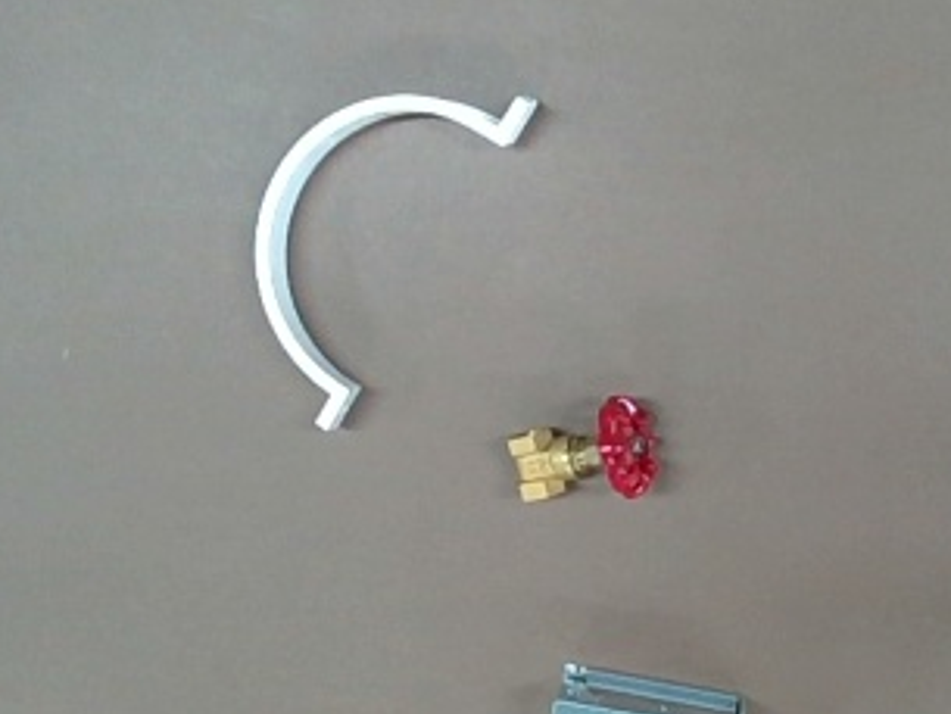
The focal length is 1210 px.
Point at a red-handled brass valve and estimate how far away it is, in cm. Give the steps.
Pixel: (550, 456)
Endpoints: (509, 451), (656, 446)
Apparent size = sqrt((656 - 509)^2 + (451 - 446)^2) = 147 px
Physical size ≈ 7.6 cm
Distance = focal length * physical size / apparent size = 1210 * 7.6 / 147 = 62.6 cm
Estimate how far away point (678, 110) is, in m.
0.612
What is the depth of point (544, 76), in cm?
61.4
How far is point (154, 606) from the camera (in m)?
0.673
